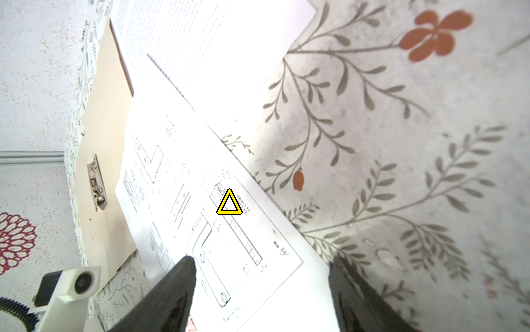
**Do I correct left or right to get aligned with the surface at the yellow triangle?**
Left.

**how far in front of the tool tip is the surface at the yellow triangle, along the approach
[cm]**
5.4 centimeters.

